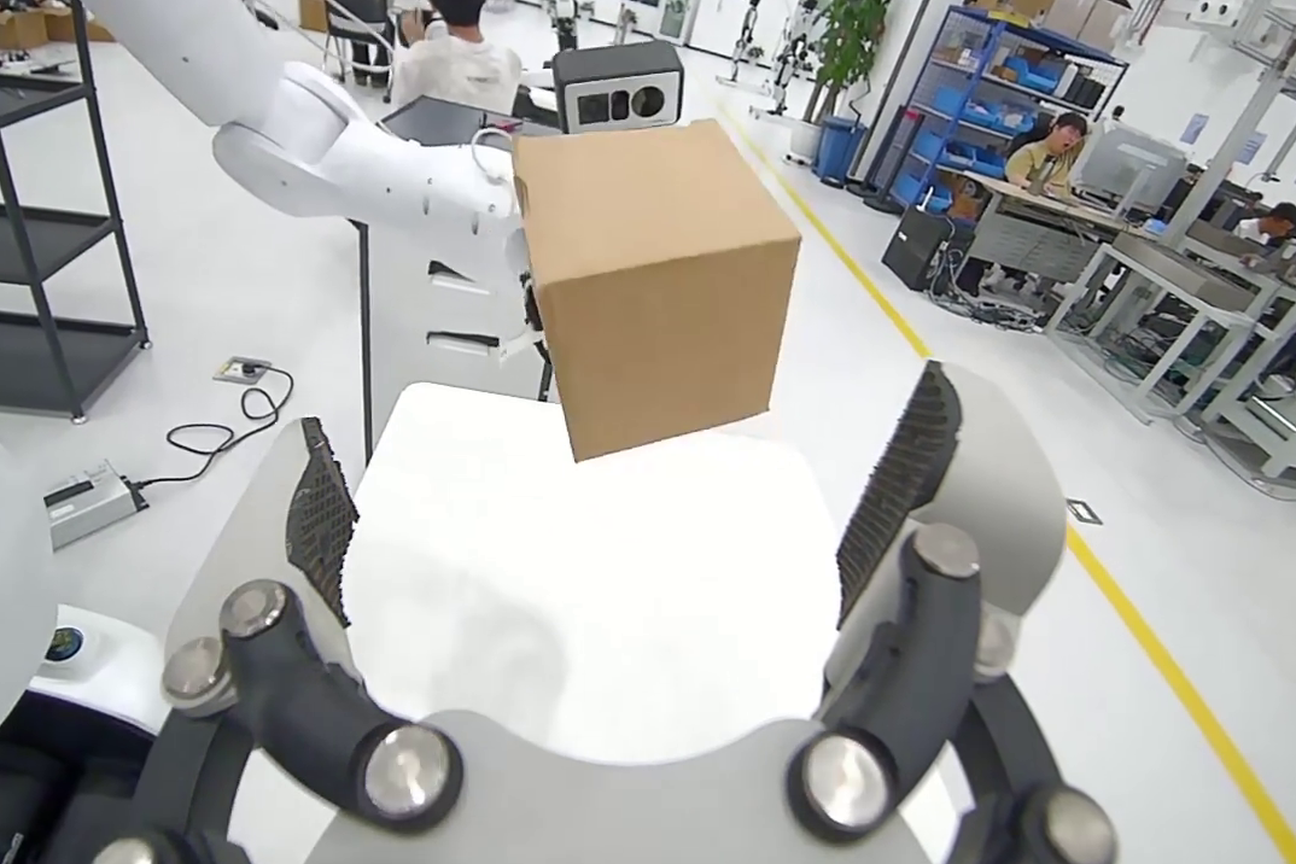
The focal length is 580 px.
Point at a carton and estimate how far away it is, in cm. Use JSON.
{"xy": [655, 285], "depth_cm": 17.7}
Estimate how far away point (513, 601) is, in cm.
57.6
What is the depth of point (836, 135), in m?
4.75
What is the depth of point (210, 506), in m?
1.27
